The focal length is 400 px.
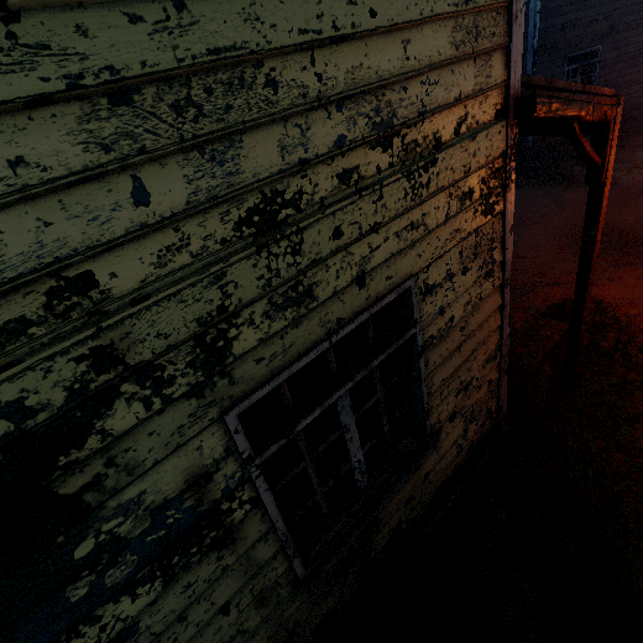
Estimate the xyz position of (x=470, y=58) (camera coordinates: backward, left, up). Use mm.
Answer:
(-2294, -866, 1536)

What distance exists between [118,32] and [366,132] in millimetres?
1112

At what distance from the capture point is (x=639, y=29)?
12713 millimetres

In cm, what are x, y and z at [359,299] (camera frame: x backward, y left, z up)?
(-220, -21, 12)

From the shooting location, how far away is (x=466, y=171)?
8.40 feet

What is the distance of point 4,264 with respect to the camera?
110cm

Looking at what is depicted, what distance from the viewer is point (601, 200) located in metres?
4.18

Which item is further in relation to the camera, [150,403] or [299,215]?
[299,215]

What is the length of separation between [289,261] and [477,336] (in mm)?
2215

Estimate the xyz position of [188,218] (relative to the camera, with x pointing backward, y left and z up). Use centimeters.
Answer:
(-143, 49, 38)

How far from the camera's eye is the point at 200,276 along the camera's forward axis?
1509 mm

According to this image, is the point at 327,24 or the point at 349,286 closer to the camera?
the point at 327,24

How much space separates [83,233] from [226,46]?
2.63ft

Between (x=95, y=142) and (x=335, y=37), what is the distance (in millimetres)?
1077

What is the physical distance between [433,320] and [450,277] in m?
0.33

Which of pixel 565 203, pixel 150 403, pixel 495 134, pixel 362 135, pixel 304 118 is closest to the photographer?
pixel 150 403

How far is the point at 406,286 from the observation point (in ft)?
7.91

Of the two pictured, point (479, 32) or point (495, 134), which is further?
point (495, 134)

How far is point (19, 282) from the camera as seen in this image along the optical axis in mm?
1128

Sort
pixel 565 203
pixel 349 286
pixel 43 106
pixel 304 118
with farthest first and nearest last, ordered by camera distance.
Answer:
pixel 565 203 > pixel 349 286 > pixel 304 118 > pixel 43 106

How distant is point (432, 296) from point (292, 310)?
124 cm

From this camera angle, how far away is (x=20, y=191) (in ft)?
3.52

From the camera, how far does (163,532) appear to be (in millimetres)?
1739
